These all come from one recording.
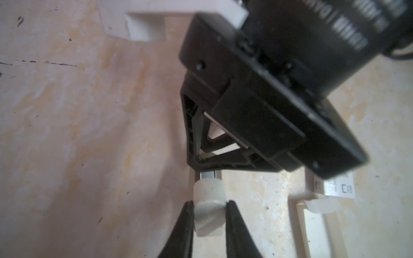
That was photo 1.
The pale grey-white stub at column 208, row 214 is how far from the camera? roughly 8.7 cm
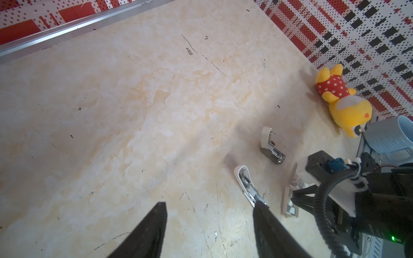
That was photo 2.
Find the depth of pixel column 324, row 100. roughly 49.3 cm
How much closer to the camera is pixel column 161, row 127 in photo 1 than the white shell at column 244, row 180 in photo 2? 13.2 cm
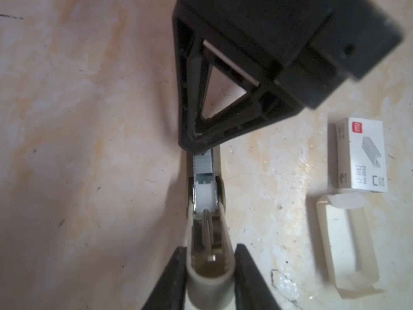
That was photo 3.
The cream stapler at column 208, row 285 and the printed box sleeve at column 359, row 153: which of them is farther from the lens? the printed box sleeve
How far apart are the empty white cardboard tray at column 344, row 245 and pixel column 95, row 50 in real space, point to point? roughly 26.1 cm
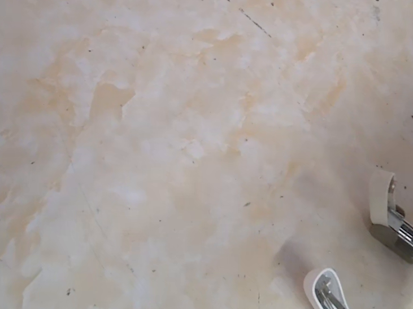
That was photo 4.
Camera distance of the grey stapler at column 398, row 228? roughly 32.9 cm
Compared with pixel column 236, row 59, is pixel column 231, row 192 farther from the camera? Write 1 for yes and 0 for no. 0
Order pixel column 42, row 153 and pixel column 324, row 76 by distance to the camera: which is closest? pixel column 42, row 153
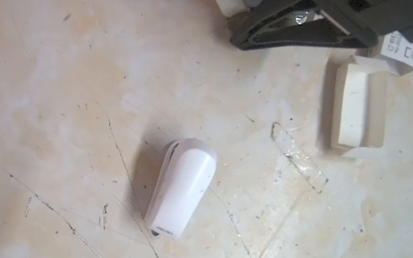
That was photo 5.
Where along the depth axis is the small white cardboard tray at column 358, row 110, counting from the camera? roughly 30.1 cm
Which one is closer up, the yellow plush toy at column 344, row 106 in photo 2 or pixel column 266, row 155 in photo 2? pixel column 266, row 155 in photo 2
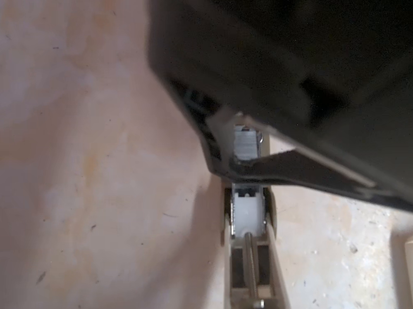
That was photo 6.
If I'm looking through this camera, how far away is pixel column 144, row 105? roughly 17.0 cm
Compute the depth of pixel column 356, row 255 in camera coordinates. roughly 14.4 cm
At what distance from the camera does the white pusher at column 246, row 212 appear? roughly 13.2 cm
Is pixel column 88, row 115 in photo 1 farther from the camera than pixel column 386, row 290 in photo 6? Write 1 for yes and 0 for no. 1
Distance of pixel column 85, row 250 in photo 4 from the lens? roughly 29.3 cm
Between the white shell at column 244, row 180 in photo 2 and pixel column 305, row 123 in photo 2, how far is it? roughly 27.5 cm
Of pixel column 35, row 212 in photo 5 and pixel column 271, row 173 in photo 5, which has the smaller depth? pixel column 35, row 212 in photo 5
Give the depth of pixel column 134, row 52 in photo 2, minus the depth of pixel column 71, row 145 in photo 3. 17.4 cm
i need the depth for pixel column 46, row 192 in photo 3 roughly 14.9 cm
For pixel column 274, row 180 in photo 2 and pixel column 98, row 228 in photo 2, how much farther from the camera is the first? roughly 12.0 cm
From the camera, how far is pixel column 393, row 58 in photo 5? roughly 29.6 cm
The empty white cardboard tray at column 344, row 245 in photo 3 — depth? roughly 15.1 cm
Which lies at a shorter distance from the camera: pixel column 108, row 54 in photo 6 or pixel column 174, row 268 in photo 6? pixel column 174, row 268 in photo 6
